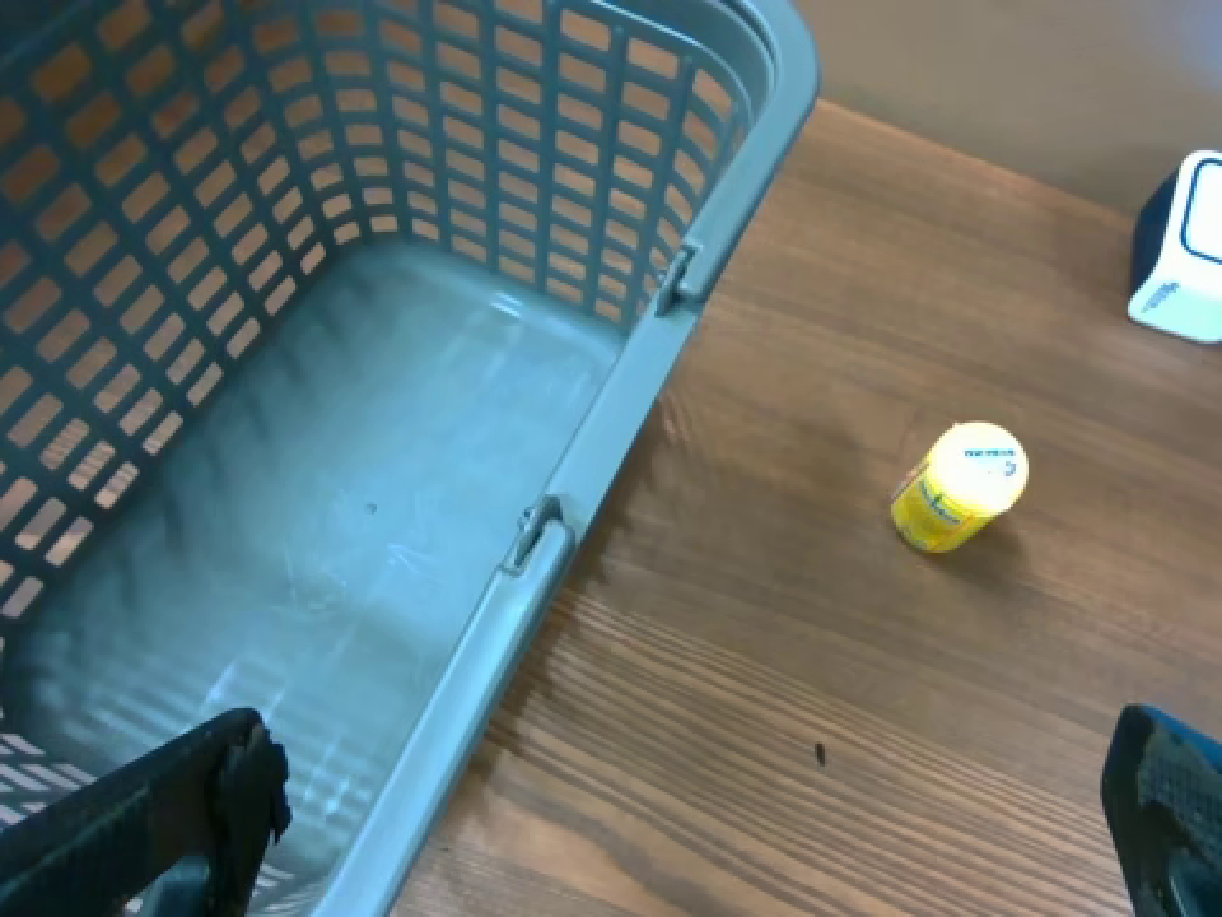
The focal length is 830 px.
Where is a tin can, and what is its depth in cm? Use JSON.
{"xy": [961, 487], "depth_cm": 48.1}
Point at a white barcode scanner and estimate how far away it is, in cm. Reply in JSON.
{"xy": [1215, 212], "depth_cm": 63.4}
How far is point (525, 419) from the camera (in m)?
0.523
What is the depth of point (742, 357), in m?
0.604
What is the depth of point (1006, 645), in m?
0.534
